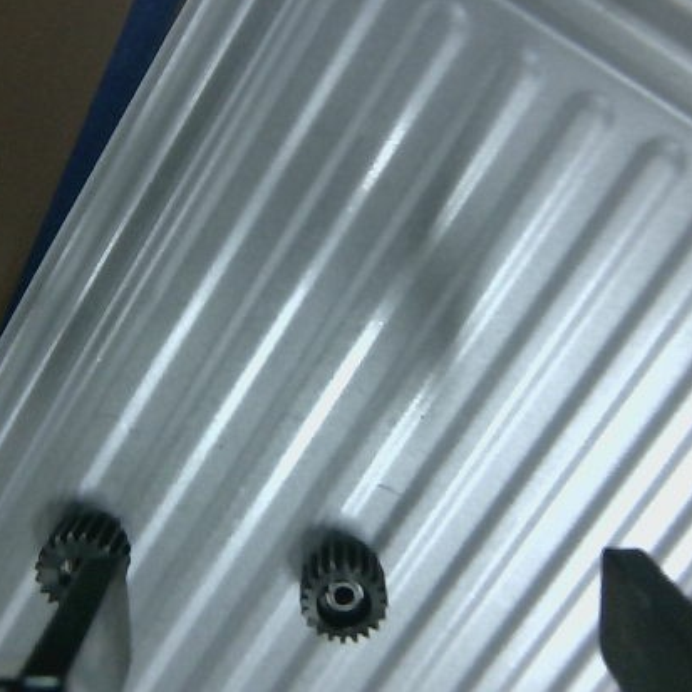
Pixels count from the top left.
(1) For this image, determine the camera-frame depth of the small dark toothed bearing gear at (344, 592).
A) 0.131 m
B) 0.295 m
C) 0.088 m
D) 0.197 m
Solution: D
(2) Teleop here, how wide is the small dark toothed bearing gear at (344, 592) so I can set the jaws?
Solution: 0.020 m
